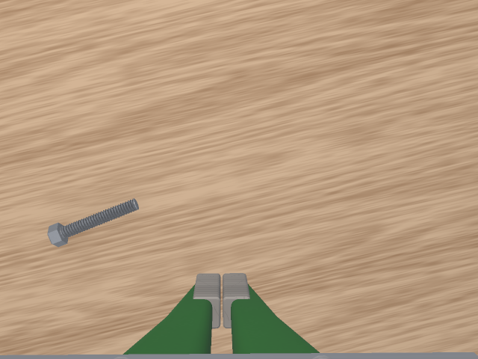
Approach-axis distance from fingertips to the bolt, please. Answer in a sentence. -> The forward distance from the fingertips along the approach axis to the bolt is 2.2 cm.
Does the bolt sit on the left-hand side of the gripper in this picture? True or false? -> True.
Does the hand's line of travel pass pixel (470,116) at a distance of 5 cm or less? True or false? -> False.
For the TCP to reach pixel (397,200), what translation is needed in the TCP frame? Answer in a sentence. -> Relative to the jaws and in their own frame, pixel (397,200) is 7.1 cm to the right, 2.5 cm up and 3.0 cm forward.
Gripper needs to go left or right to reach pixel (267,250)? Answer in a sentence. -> In the photo, pixel (267,250) is found to the right of the gripper.
